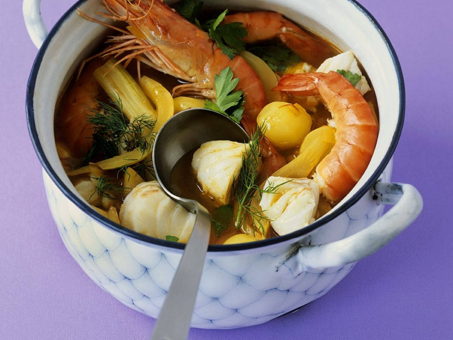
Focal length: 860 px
Jaw opening for the yellow potato at 285,123 (meters)?
=> 0.03 metres
What distance is the poached fish fillet piece at 156,213 from the camera at (meters)?
=> 0.48 metres
Estimate depth: the leek piece at 114,162. Give it in meters.
=> 0.51 metres
